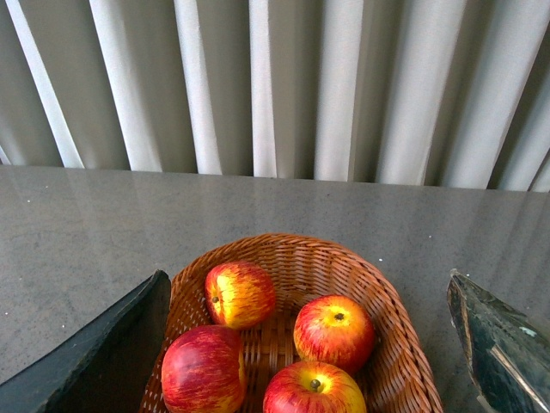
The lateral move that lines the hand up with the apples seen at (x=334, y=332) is 4.1 centimetres to the right.
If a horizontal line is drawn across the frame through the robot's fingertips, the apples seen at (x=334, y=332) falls below it.
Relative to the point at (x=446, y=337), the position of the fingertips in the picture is higher.
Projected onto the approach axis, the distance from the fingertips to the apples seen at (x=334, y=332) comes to 11.4 centimetres.
